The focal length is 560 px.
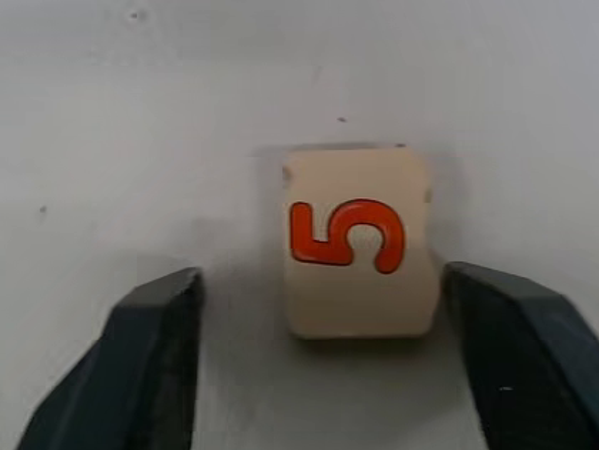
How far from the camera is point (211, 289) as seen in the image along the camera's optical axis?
104 millimetres

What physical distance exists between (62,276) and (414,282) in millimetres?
65

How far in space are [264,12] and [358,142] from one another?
37mm

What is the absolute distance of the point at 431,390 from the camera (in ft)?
0.32

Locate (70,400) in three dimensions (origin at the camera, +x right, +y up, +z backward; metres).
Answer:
(-0.026, -0.020, -0.062)

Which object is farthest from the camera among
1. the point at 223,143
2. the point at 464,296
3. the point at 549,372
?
the point at 223,143

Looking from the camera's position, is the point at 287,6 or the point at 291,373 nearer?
the point at 291,373

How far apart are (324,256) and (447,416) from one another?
0.03 m

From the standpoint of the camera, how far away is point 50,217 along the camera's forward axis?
0.11 meters

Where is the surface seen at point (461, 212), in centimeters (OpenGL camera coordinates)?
(3.0, 0.2, -10.7)

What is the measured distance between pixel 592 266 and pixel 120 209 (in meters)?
0.09

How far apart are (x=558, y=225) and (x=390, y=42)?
4.9cm

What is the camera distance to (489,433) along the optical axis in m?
0.08

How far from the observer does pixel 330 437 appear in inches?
3.74

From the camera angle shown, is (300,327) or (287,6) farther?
(287,6)

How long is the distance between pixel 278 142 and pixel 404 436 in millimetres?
58

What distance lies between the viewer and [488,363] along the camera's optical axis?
0.08m

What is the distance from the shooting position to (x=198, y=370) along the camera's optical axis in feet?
0.33

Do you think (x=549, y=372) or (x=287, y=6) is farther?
(x=287, y=6)

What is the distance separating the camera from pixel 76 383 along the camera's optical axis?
0.06 metres

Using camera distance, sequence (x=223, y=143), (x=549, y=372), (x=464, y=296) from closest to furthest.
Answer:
(x=549, y=372) < (x=464, y=296) < (x=223, y=143)

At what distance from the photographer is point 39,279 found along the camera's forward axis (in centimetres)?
10.5

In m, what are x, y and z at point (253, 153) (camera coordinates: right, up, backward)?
(-0.009, 0.014, -0.111)
